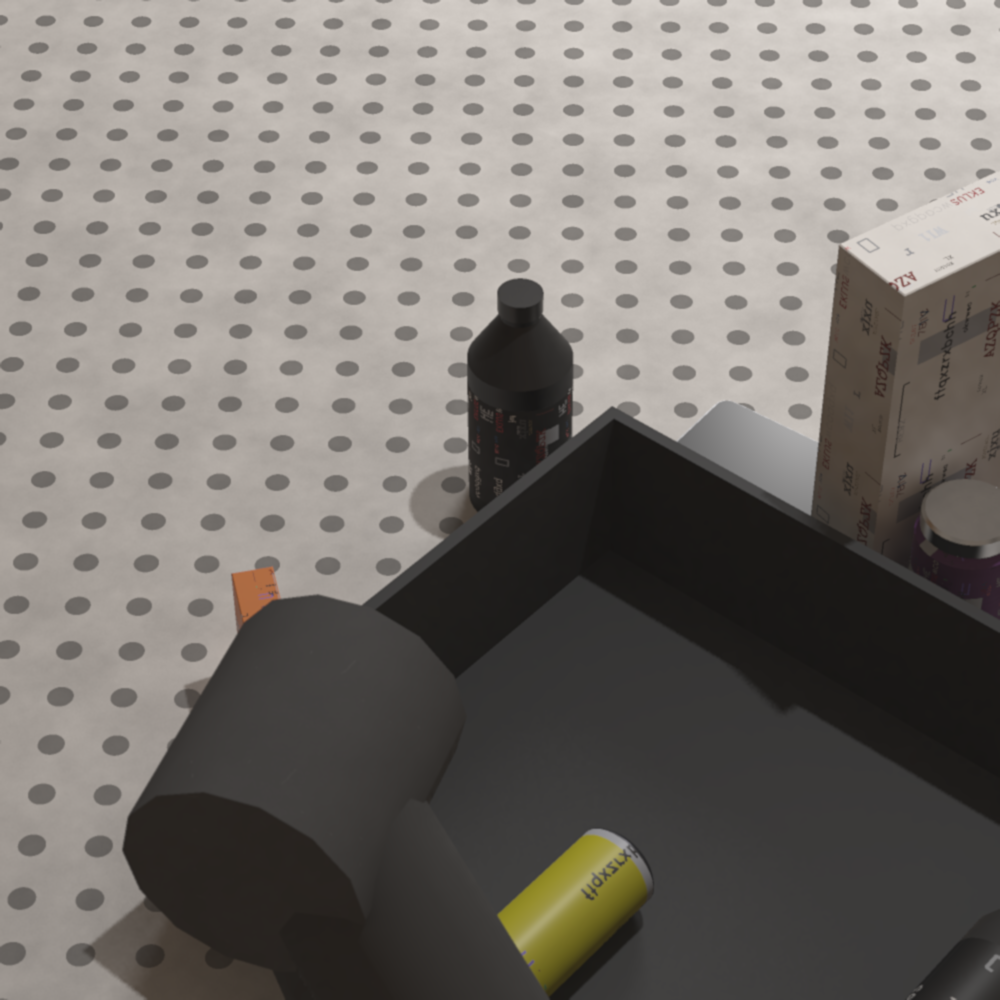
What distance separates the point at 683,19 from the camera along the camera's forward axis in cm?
227.5

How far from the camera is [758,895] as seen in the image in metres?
1.596

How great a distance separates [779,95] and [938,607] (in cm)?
70.0

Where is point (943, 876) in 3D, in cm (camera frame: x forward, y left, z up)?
(160.6, -26.2, -22.3)

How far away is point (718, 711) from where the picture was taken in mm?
1702

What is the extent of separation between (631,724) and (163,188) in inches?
25.90

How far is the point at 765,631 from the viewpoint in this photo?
1.741 m

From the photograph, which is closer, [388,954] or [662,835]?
[388,954]

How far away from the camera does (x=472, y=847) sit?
1623 millimetres

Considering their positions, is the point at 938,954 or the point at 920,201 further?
the point at 920,201

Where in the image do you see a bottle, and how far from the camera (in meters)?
(516,392), 1.745 meters

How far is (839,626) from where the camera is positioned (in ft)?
5.535

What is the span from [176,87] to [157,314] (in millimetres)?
290

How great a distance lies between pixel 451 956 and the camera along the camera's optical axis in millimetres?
983

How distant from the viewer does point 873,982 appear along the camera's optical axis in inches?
61.03

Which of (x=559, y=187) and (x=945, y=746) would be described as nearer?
(x=945, y=746)

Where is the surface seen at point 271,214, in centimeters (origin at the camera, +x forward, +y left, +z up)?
(208.1, 17.5, 21.9)

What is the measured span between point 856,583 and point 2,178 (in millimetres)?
819
